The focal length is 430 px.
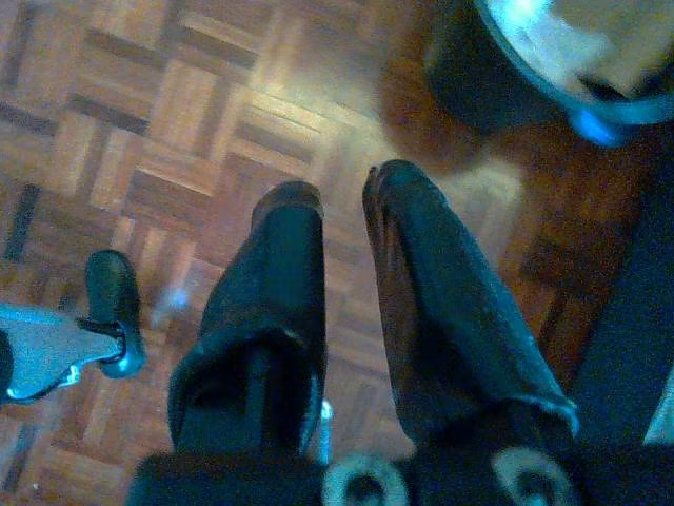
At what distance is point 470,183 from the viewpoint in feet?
2.278

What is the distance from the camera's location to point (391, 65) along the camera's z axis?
2.187 feet

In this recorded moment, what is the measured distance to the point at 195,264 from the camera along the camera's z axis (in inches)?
26.61

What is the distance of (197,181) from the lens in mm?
665

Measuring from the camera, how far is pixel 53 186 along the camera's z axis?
25.68 inches

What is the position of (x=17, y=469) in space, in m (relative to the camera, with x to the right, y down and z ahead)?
(-0.519, 0.359, 0.694)

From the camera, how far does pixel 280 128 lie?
0.667 m

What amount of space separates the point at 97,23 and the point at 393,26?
44.5cm

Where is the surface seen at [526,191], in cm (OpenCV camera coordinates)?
(31.2, -9.4, 70.3)

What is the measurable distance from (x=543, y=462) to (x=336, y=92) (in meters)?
0.665

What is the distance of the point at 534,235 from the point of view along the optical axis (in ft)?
2.335

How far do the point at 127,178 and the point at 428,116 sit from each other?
18.88 inches

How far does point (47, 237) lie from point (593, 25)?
0.827m

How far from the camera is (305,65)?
66.1 centimetres

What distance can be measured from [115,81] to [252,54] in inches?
8.29

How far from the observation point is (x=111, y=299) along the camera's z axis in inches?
24.56

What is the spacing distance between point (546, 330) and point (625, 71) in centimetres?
41.3

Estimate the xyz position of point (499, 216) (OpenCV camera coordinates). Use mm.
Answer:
(268, -52, 704)
